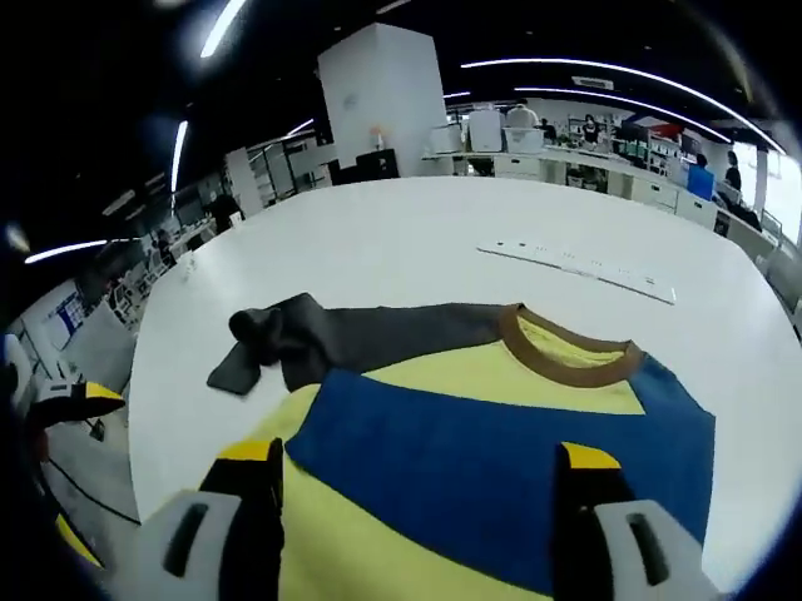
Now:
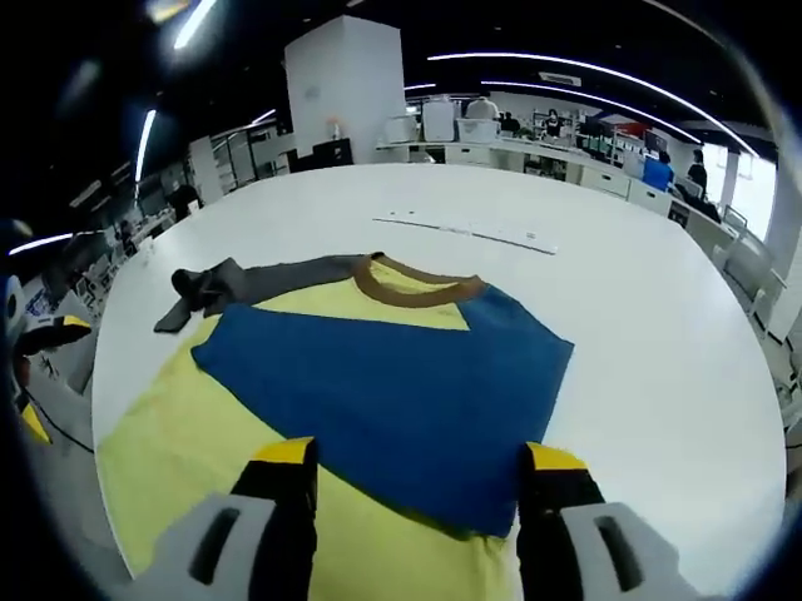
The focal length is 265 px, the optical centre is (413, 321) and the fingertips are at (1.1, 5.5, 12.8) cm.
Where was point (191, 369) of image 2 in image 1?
[287, 469]
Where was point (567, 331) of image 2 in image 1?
[707, 401]
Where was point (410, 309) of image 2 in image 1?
[583, 390]
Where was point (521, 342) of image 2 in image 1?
[687, 424]
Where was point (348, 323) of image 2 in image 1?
[523, 412]
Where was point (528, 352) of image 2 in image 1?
[693, 436]
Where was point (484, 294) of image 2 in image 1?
[644, 366]
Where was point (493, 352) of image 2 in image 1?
[668, 438]
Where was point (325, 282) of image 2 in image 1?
[465, 345]
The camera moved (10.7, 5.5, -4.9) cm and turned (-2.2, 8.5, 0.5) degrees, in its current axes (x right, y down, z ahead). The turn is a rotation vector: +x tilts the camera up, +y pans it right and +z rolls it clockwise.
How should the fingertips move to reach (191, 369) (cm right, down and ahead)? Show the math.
In image 1: (287, 469)
Lens distortion: too large to triangulate
Depth ≈ 19.0 cm
Right of the camera ≈ -21.9 cm
Down from the camera ≈ 4.8 cm
From the fingertips = (right, down, depth) - fingertips = (-21.9, 4.8, 19.0) - (1.1, 5.5, 12.8) = (-23.0, -0.7, 6.2) cm
Would closing now pinch that exact spot? no
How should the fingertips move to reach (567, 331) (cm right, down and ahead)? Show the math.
In image 1: (707, 401)
Lens distortion: too large to triangulate
Depth ≈ 20.3 cm
Right of the camera ≈ 13.3 cm
Down from the camera ≈ 0.8 cm
From the fingertips = (right, down, depth) - fingertips = (13.3, 0.8, 20.3) - (1.1, 5.5, 12.8) = (12.2, -4.7, 7.5) cm
Would closing now pinch that exact spot? no
